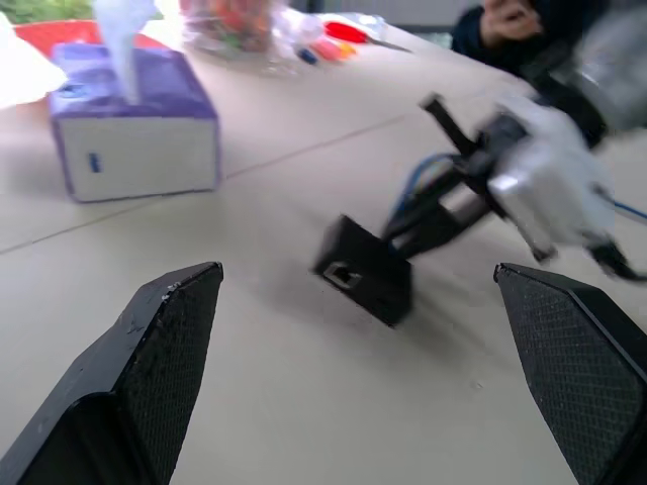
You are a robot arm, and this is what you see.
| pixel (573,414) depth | 70 millimeters |
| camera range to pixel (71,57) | 292 millimeters |
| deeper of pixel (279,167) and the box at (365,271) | pixel (279,167) |
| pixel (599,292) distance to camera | 73 millimeters |
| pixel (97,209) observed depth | 267 millimeters |
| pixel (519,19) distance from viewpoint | 773 millimeters |
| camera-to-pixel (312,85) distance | 501 millimeters |
